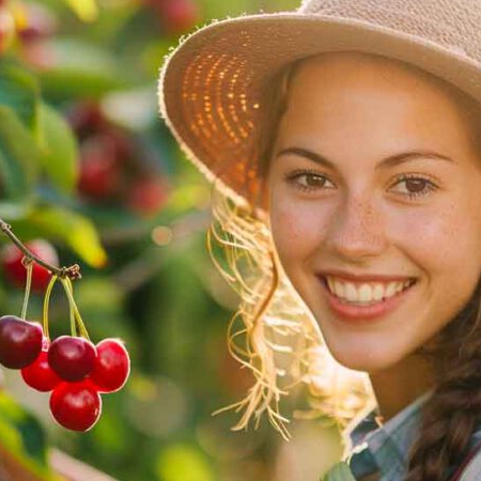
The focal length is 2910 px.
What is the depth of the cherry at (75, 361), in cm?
143.7
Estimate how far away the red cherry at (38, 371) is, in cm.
145.2
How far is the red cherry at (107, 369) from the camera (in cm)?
145.7
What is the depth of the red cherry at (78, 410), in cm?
145.0
